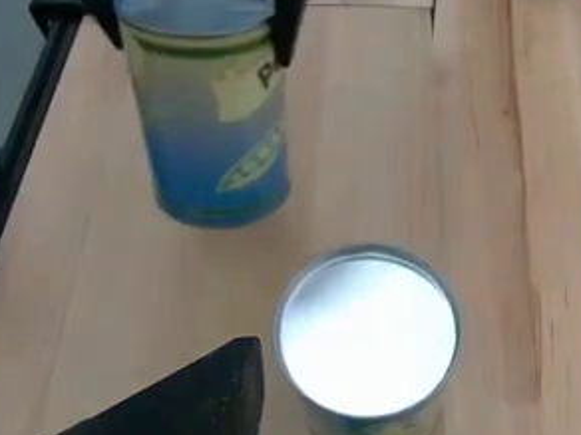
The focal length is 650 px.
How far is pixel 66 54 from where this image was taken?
0.526m

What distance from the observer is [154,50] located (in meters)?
0.268

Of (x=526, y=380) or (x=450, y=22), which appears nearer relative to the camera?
(x=526, y=380)

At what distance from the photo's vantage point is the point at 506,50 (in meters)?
0.483

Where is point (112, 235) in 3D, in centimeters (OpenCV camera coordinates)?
(-9.6, 1.1, 38.4)

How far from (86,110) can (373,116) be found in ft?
0.698

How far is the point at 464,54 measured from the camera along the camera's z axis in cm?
48.5

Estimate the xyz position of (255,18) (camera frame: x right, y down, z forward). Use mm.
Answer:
(-12, -79, 267)

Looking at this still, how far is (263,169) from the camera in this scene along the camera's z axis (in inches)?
12.10

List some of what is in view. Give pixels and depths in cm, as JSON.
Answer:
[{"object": "blue can", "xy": [209, 94], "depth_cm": 27.4}]

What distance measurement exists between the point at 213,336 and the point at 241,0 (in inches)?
6.56

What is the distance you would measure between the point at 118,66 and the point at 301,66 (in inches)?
6.11

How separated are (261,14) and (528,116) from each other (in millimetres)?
255

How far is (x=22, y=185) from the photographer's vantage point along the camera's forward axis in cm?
46.6

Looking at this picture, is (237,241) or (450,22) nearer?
(237,241)

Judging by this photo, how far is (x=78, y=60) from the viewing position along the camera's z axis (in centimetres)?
52.2

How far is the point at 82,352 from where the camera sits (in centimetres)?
35.0

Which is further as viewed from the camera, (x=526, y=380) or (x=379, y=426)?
(x=526, y=380)
